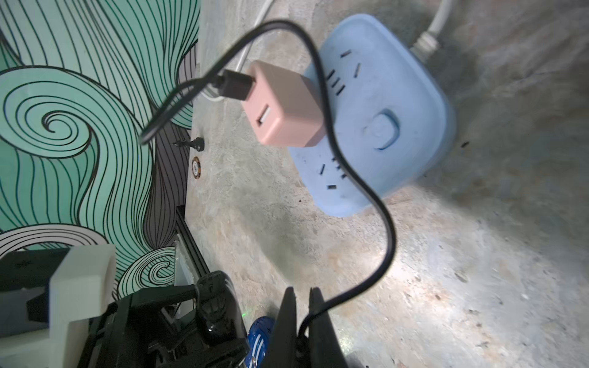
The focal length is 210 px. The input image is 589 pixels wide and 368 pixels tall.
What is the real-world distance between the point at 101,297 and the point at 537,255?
0.222 m

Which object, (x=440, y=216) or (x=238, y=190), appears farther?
(x=238, y=190)

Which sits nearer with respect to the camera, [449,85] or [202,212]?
[449,85]

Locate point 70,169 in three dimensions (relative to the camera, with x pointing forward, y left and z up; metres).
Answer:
(0.357, 0.396, 0.019)

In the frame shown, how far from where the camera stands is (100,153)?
0.371m

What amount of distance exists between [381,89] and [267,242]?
18.7 cm

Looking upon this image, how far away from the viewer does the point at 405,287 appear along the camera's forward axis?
0.136 m

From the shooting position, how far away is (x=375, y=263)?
14.8 cm

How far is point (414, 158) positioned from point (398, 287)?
86 millimetres

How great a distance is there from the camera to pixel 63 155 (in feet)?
1.126

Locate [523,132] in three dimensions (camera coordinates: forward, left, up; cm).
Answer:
(9.4, -10.2, 2.1)

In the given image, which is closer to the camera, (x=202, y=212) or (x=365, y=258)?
(x=365, y=258)

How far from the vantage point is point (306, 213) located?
19.2 cm

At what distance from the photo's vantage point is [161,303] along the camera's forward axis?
0.597ft

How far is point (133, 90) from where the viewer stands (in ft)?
1.189

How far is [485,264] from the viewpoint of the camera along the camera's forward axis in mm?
106

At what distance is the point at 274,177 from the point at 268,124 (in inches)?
4.61

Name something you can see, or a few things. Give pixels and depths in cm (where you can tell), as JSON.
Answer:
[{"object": "black cable", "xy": [391, 234]}, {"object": "pink adapter", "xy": [280, 108], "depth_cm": 10.1}, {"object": "white cord", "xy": [430, 41]}]
